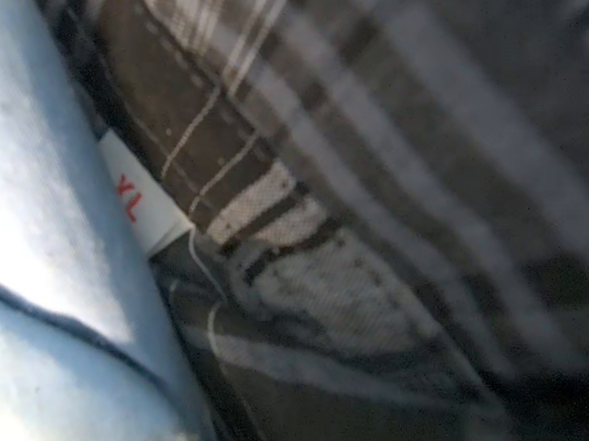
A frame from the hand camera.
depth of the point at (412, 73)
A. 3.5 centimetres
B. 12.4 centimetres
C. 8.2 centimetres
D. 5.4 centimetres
D. 5.4 centimetres
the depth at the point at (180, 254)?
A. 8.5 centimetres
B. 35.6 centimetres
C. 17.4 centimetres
A. 8.5 centimetres
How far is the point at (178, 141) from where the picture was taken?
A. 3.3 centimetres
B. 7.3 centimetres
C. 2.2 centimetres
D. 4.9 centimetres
B. 7.3 centimetres
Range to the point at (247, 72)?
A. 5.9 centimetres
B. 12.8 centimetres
A. 5.9 centimetres
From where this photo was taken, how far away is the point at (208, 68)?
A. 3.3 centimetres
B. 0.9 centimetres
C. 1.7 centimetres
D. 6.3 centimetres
D. 6.3 centimetres
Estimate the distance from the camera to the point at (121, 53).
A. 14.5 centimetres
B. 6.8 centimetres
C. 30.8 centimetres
B. 6.8 centimetres
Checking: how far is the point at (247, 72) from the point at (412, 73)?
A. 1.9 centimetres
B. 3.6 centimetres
A. 1.9 centimetres
